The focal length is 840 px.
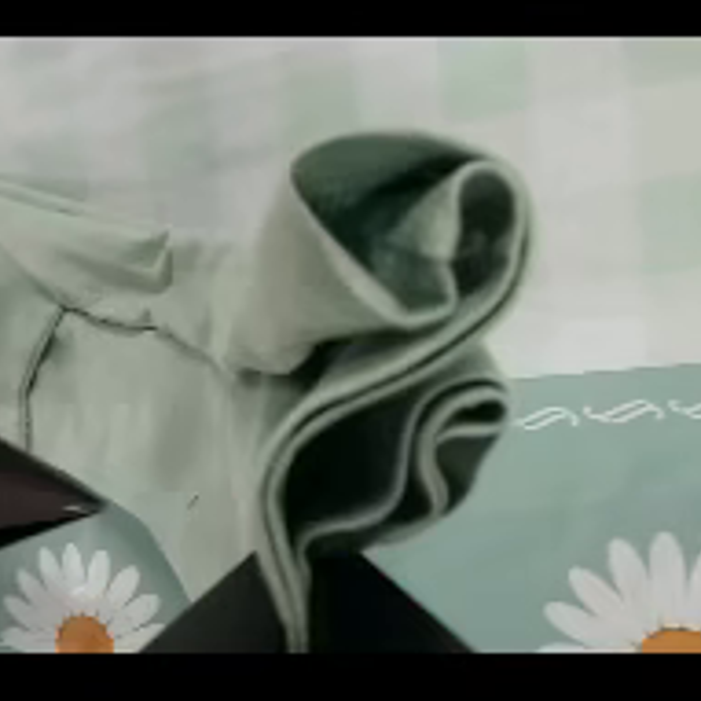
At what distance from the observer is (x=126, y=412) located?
426 mm

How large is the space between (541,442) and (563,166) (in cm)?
12.2

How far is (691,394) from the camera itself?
36.5 cm

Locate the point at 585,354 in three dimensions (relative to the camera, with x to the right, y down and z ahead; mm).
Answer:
(103, 2, 378)

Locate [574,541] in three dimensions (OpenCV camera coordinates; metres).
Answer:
(0.100, 0.086, 0.382)

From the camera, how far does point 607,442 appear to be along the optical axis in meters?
0.377

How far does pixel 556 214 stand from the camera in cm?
38.0

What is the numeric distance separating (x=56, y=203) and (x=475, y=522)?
27.9cm

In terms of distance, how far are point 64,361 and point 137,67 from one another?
0.160 metres

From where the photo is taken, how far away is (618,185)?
1.221 feet

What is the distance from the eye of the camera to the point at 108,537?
0.447 m

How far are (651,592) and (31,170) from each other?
387 millimetres

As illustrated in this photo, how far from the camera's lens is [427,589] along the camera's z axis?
15.93 inches

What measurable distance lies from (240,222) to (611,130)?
179 millimetres

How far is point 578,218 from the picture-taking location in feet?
1.239

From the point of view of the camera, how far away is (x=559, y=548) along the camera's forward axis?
15.14 inches

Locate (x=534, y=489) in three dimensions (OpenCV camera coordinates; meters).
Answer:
(0.083, 0.064, 0.387)

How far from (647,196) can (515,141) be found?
0.201ft
